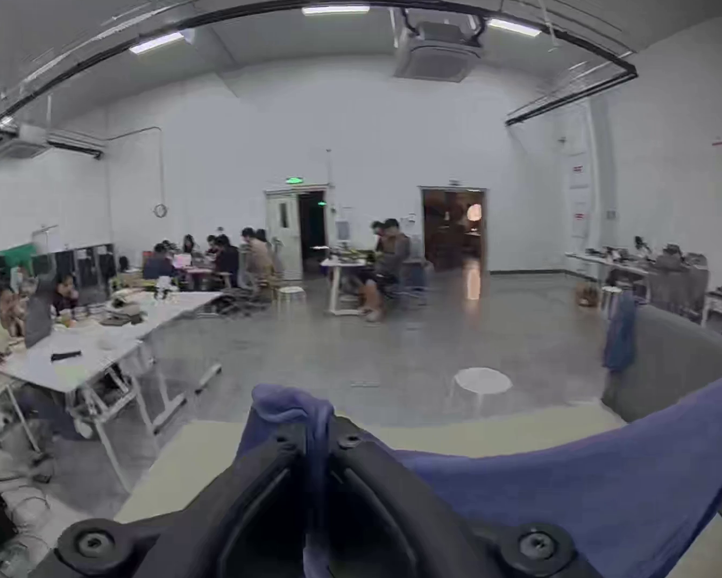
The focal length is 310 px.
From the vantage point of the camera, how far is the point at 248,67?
5.678 m

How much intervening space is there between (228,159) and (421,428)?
6.941 m

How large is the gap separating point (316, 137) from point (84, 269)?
6.434m

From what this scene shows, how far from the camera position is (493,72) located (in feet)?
19.901

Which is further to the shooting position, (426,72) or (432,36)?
(426,72)

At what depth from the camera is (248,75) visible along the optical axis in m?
5.732

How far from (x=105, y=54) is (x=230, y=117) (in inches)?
163.14

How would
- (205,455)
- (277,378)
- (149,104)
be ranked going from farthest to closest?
(149,104) > (277,378) > (205,455)

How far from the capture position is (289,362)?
2921 millimetres

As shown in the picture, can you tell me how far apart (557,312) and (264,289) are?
4824 mm

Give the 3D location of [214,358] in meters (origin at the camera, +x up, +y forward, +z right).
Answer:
(-0.748, 2.918, -1.526)

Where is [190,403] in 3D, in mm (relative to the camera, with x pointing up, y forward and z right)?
(-922, 2054, -1316)

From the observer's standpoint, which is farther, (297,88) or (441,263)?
(441,263)

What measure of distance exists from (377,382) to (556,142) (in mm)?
7944

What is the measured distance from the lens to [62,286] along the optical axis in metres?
1.683

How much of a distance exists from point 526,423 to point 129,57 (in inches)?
320.20

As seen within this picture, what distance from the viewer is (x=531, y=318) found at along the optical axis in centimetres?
416.6

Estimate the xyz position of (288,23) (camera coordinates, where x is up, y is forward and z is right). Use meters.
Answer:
(5.112, 4.321, -1.167)

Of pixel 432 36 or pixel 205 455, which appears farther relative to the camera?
pixel 432 36

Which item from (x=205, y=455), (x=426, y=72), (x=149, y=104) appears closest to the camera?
(x=205, y=455)

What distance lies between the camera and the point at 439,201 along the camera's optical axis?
22.759ft

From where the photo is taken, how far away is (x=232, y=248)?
13.675 ft

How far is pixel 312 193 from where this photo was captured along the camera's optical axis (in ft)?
21.707
